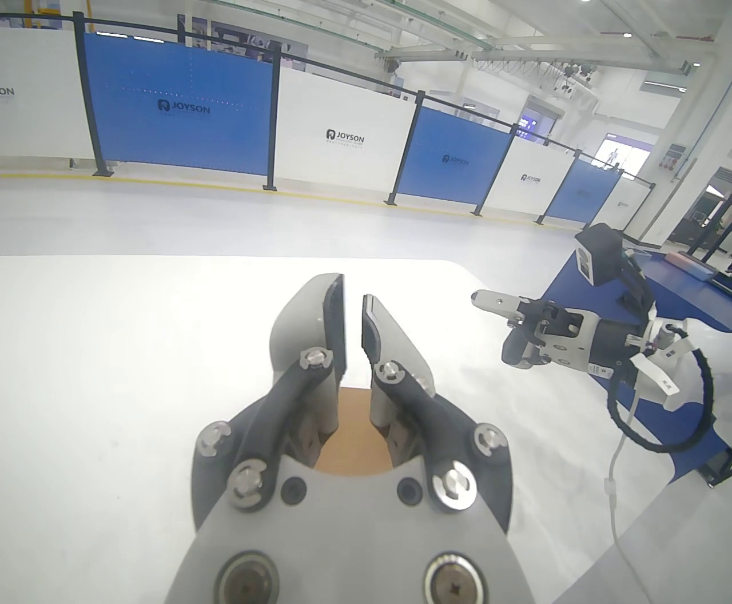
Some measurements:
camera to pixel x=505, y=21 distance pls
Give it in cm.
It's 400.4 cm away.
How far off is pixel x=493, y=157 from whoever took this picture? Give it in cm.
About 327.9 cm.
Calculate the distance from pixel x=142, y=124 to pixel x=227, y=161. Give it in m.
approx 0.715 m
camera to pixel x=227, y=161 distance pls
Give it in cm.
It's 256.9 cm away.
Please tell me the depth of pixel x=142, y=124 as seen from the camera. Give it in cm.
Maybe 217.3 cm.
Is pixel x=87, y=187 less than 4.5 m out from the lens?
yep
